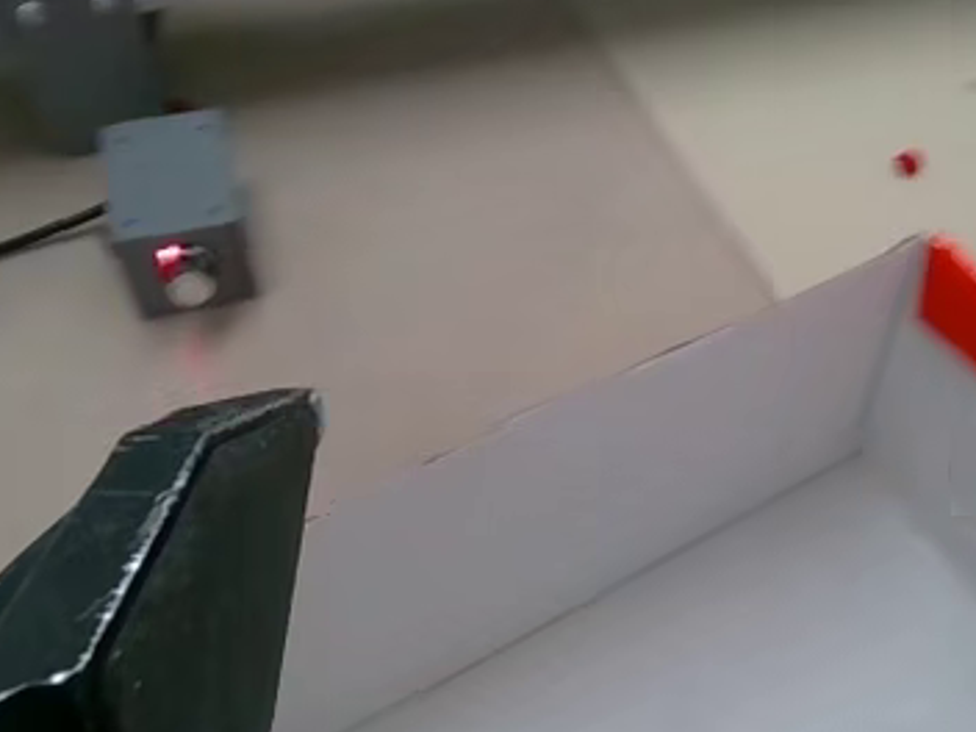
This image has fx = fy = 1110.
1. What's the actual width across the small grey switch box?
(A) 39 millimetres
(B) 26 millimetres
A
